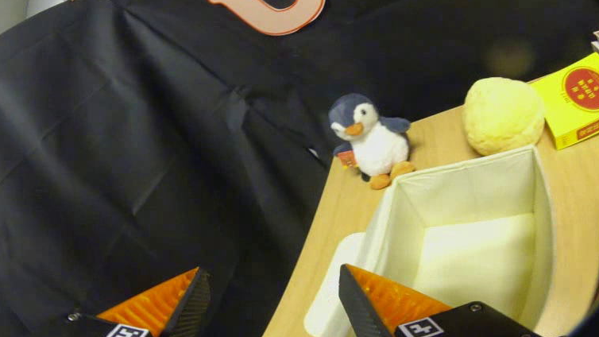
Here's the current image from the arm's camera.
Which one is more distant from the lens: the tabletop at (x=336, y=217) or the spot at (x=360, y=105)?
I think the tabletop at (x=336, y=217).
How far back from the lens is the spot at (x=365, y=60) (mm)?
641 mm from the camera.
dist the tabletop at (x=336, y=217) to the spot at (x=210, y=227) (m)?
0.383 m
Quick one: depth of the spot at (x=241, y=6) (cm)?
The depth is 59.4 cm.
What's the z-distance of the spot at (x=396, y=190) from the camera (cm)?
I'd say 32.5 cm.
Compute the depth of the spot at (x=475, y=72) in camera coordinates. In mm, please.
It's 521 mm away.
